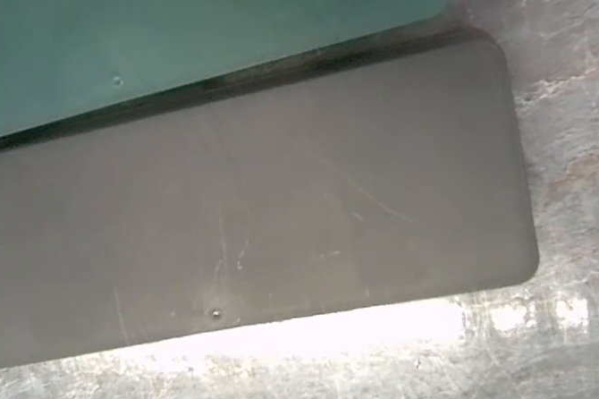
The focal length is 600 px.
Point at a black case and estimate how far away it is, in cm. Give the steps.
Location: (213, 195)
Edge pixels: (192, 93), (236, 326)
Size in pixels = √((236 − 192)² + (326 − 93)²) = 237 px
True size ≈ 6.7 cm
Depth = focal length × true size ÷ size in pixels = 600 × 6.7 ÷ 237 = 17.0 cm
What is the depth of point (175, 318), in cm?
18.5
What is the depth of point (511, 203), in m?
0.164
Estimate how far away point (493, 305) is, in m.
0.199
